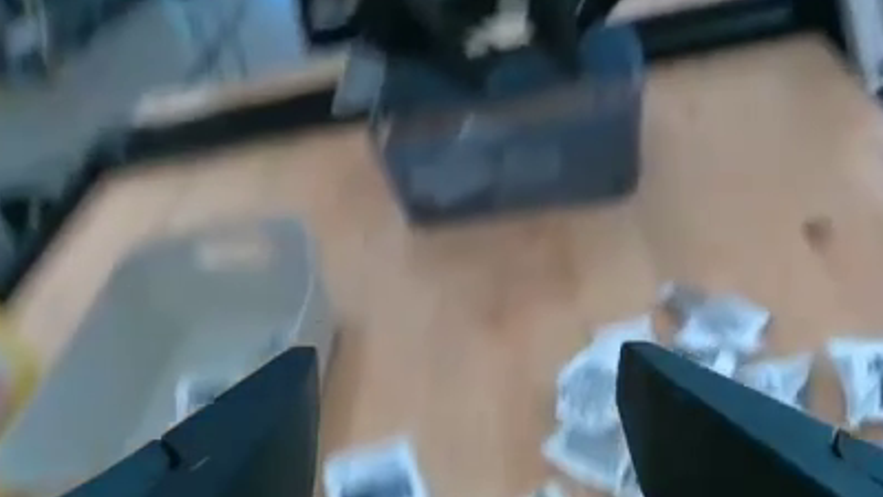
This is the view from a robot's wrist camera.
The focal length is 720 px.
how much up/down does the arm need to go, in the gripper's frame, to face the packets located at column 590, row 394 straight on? 5.8 inches down in the wrist view.
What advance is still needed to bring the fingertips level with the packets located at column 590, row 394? Approx. 9.0 inches.
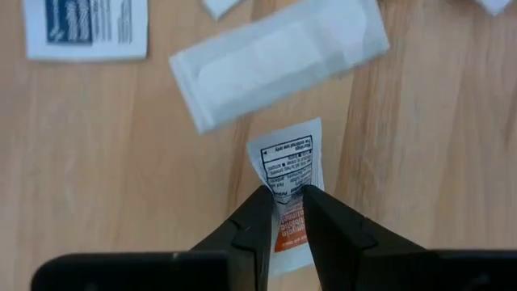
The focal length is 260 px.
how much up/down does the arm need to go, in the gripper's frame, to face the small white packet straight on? 0.4 inches up in the wrist view.
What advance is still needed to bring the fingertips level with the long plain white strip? Approx. 0.8 inches.
